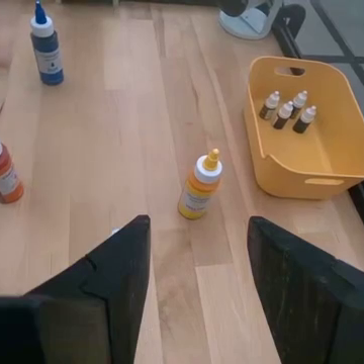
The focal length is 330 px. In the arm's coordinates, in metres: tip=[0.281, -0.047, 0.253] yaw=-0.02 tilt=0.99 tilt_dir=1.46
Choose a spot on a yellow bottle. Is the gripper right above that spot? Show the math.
Yellow bottle: pixel (199, 189)
Going straight down, the gripper lands at: (144, 352)
Error right in the picture ~ 0.047 m
Error up in the picture ~ 0.146 m
Picture right, in the arm's axes = (cos(yaw), sin(yaw)) = (cos(-0.02), sin(-0.02)) = (1.000, -0.020)
Picture up, in the arm's axes = (-sin(yaw), cos(yaw)) = (0.020, 1.000)
Move = error right * picture right + error up * picture up = 0.047 * (1.000, -0.020) + 0.146 * (0.020, 1.000) = (0.050, 0.145) m
Goal = tip + move = (0.281, -0.047) + (0.050, 0.145) = (0.331, 0.098) m
Distance to move = sqrt(0.050**2 + 0.145**2) = 0.153 m
Lined up (within 0.02 m)? 0.153 >= 0.02, so no
